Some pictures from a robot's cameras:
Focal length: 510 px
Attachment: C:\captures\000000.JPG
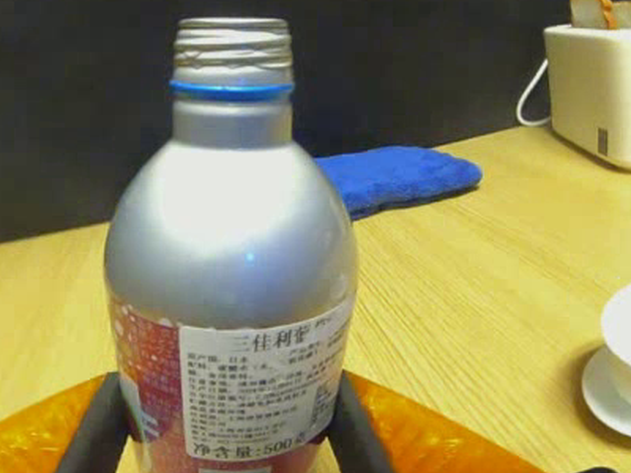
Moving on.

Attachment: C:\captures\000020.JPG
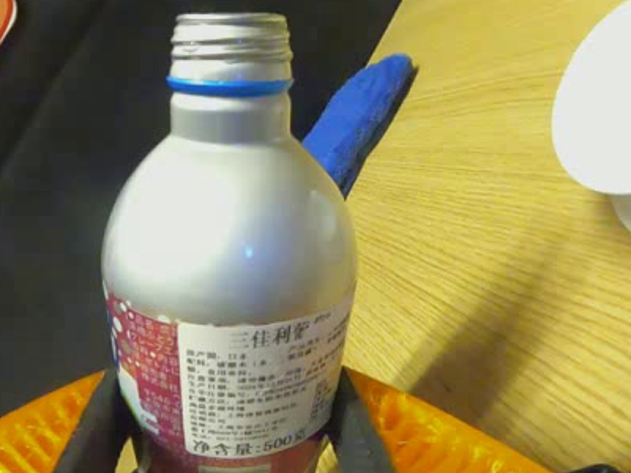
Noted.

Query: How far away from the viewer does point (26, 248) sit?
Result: 0.441 m
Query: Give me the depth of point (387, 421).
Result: 0.121 m
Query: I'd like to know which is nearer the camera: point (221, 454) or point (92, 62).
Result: Point (221, 454)
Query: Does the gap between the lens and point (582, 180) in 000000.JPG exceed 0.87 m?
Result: No
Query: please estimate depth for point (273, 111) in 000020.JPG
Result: 0.097 m
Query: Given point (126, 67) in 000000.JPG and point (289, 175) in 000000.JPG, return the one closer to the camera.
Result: Point (289, 175) in 000000.JPG
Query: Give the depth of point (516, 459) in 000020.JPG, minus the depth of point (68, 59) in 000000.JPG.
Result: -0.311 m
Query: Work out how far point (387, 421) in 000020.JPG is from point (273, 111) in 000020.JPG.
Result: 0.090 m
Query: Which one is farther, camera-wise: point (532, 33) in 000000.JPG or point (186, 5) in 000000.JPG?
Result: Point (532, 33) in 000000.JPG
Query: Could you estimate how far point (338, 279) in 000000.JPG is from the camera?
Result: 0.103 m
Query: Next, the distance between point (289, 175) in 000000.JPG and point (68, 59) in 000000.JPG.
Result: 0.425 m
